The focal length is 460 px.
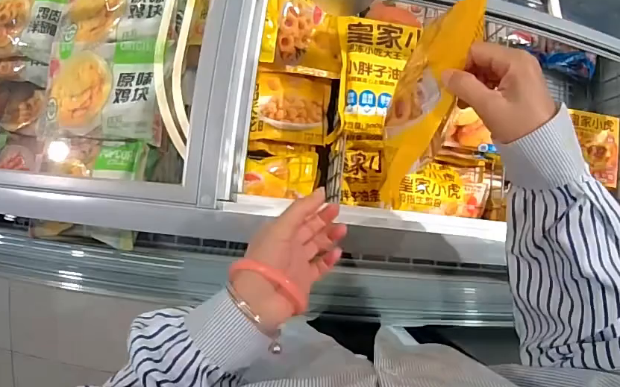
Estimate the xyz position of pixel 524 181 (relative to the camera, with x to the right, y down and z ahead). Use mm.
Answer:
(169, -11, 335)

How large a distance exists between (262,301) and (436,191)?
0.56 meters

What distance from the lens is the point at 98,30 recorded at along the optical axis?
0.71m

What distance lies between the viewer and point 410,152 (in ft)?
1.15

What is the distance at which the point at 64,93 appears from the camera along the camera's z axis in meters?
0.70

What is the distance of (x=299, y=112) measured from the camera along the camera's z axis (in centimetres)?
97.8

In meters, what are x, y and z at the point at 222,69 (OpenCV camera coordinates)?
(-0.107, -0.151, 0.539)

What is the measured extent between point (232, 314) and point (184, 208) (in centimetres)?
21.8

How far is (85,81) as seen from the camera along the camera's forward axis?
0.69 meters

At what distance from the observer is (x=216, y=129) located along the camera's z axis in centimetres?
53.7

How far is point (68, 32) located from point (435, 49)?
0.69 metres

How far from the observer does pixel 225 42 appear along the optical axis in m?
0.54

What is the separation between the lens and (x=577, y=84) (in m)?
1.06

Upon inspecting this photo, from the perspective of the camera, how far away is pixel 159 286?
2.384ft

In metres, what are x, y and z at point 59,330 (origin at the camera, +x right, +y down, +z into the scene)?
(-0.856, 0.450, 1.341)
